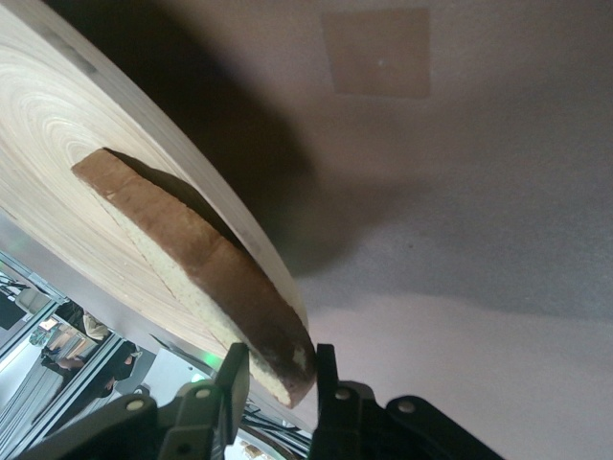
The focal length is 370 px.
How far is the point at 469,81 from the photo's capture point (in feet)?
0.29

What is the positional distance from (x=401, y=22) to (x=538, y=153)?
0.156ft

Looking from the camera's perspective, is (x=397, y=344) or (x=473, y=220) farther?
(x=397, y=344)

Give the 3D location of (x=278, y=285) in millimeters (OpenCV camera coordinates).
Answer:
(-11, 20, 137)

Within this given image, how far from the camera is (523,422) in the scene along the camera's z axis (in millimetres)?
214

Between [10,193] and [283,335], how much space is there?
27.1 centimetres

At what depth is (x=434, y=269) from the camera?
15.0cm

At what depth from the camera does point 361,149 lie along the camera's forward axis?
4.81 inches

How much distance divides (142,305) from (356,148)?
273mm

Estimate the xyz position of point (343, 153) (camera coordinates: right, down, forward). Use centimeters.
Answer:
(1.2, -2.7, 12.8)

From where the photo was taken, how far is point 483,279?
140mm

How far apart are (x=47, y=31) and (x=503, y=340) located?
195 mm

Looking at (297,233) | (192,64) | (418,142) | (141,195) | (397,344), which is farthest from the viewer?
(397,344)

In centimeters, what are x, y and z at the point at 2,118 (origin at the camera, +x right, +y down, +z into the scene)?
(-18.2, -6.7, 21.9)

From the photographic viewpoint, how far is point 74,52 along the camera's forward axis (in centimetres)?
9.5

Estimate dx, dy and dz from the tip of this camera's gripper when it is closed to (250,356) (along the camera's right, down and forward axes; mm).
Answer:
(-14, -7, -8)

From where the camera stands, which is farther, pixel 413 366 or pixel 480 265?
pixel 413 366

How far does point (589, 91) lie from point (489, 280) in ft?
0.25

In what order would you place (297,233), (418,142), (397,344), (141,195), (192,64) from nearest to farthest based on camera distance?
1. (418,142)
2. (192,64)
3. (141,195)
4. (297,233)
5. (397,344)

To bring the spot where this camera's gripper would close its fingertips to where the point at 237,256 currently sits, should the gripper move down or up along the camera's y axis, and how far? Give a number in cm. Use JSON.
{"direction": "up", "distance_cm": 5.1}

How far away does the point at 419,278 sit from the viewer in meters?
0.16

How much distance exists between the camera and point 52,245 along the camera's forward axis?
31.6cm

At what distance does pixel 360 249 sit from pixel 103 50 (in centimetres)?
13.7

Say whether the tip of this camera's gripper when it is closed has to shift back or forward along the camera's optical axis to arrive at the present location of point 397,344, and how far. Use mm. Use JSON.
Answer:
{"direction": "forward", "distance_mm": 56}

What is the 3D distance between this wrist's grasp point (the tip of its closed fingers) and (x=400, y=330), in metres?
0.07

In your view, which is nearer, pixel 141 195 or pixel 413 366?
pixel 141 195

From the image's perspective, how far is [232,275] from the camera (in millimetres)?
134
